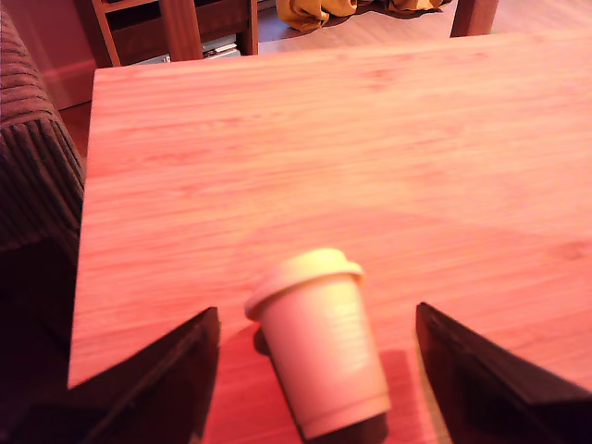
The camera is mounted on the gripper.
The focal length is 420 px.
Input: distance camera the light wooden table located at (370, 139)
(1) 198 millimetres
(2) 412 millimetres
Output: 1
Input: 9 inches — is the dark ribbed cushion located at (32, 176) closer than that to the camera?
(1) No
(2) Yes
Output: 1
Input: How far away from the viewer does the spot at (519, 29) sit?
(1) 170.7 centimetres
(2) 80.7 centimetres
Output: 1
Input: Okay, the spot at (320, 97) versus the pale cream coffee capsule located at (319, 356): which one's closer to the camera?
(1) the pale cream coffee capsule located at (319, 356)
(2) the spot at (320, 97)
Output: 1
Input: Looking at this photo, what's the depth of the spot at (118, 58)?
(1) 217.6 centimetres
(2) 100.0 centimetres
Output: 2
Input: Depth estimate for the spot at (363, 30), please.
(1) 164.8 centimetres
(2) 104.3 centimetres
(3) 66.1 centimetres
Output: 1
